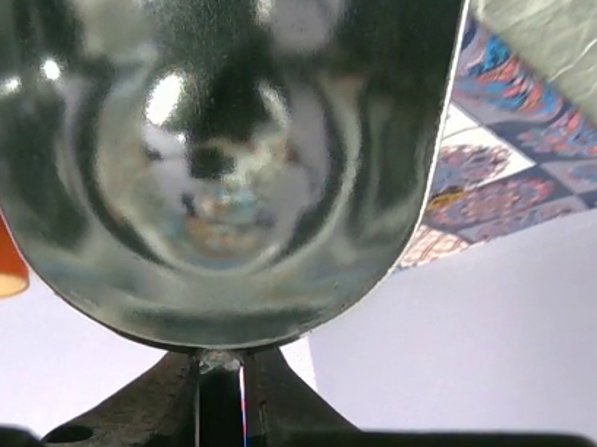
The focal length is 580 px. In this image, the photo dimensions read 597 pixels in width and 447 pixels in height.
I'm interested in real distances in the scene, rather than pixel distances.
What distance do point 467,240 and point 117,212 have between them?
589 millimetres

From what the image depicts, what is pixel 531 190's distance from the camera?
51.7 cm

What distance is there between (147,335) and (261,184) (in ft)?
0.11

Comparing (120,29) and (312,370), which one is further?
(312,370)

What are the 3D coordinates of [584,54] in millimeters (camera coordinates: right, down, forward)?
(146, -86, 312)

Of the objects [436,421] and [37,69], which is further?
[436,421]

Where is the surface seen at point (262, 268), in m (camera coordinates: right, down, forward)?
(-0.007, 0.008, 0.106)

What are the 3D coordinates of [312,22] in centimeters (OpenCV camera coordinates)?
(0.2, -3.3, 9.7)

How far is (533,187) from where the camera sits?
50.9 cm

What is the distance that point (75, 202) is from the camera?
10.3 centimetres

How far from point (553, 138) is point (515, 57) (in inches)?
4.50

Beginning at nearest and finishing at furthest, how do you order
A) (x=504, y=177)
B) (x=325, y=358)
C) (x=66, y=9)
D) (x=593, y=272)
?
1. (x=66, y=9)
2. (x=504, y=177)
3. (x=593, y=272)
4. (x=325, y=358)

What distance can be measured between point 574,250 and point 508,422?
199 millimetres

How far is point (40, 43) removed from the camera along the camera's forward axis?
94 mm

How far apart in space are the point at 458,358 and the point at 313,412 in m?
0.64

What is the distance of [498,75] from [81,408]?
18.33 inches

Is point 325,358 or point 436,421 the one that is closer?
point 436,421

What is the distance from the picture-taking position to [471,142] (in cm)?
39.1

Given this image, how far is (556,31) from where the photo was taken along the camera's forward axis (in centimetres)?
28.7

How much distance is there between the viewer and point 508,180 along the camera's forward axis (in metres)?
0.48

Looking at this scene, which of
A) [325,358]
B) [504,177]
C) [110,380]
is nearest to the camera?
[504,177]

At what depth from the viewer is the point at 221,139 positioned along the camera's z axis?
0.10 metres

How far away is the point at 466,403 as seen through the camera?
2.191 feet
